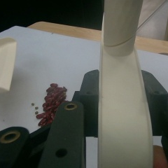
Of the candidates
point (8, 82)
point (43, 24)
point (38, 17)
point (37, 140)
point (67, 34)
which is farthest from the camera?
point (38, 17)

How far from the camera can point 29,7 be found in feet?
3.507

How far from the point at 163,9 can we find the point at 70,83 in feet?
8.607

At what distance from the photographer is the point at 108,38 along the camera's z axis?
0.099 meters

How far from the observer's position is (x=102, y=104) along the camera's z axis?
78 mm

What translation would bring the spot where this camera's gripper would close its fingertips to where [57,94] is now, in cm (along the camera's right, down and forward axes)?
(-7.2, 1.3, 17.9)

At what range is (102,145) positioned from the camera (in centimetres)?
6.6

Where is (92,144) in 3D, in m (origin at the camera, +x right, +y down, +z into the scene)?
(0.012, 0.082, 0.206)

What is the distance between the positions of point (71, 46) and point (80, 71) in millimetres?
121

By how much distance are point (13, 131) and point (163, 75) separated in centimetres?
27.6

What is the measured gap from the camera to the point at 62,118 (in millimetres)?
67

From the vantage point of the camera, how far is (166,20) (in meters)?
1.940

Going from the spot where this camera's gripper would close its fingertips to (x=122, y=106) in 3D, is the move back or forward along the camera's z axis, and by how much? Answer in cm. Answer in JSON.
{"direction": "back", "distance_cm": 3.4}

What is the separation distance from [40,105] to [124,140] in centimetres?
23.4

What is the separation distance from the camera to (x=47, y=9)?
1.187m

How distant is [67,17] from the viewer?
133.6cm

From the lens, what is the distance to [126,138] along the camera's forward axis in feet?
0.216

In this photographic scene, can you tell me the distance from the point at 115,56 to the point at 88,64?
9.60 inches

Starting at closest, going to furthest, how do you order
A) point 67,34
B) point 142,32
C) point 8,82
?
point 8,82 < point 67,34 < point 142,32

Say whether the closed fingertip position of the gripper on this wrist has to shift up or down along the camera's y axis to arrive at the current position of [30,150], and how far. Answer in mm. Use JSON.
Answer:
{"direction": "down", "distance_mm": 20}

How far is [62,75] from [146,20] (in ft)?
7.026

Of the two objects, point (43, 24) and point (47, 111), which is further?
point (43, 24)

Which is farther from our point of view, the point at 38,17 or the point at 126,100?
the point at 38,17

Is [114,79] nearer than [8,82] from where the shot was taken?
Yes

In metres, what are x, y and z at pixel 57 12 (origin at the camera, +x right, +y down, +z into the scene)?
(-0.205, -0.571, 1.261)

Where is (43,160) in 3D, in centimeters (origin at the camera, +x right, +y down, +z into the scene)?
(-1.2, 2.3, 4.9)

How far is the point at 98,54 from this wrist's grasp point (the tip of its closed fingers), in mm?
271
